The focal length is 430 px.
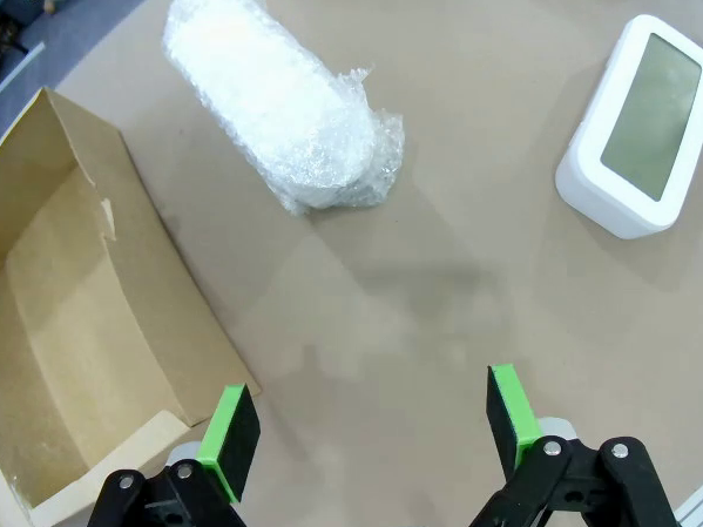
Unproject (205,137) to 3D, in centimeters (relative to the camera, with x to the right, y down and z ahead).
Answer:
(-10.4, -8.9, 28.3)

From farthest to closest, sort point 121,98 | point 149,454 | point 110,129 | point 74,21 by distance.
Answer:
point 74,21, point 121,98, point 110,129, point 149,454

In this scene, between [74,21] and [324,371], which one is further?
[74,21]

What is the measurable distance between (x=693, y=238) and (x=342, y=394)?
247mm

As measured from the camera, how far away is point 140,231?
23.9cm

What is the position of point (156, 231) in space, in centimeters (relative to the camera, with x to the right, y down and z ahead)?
(-12.8, -2.1, 26.0)

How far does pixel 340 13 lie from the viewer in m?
0.275

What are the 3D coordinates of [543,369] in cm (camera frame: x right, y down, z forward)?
(11.1, 6.1, 22.5)

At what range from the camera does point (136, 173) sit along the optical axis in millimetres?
292

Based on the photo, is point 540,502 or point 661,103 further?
point 661,103

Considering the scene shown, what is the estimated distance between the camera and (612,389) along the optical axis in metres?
0.215

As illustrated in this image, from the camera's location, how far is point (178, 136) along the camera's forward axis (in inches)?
11.36

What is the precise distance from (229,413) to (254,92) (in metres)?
0.145

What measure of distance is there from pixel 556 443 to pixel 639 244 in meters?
0.189

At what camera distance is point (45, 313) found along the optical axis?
0.296 metres

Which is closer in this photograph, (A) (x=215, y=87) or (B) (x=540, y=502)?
(B) (x=540, y=502)

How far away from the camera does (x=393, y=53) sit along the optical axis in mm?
263

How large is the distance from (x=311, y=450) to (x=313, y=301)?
3.66 inches

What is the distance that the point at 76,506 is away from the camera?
0.590ft

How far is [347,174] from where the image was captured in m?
0.174

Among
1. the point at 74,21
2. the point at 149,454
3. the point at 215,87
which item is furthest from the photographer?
the point at 74,21

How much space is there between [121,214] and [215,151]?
0.083 metres

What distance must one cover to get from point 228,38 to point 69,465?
0.327m
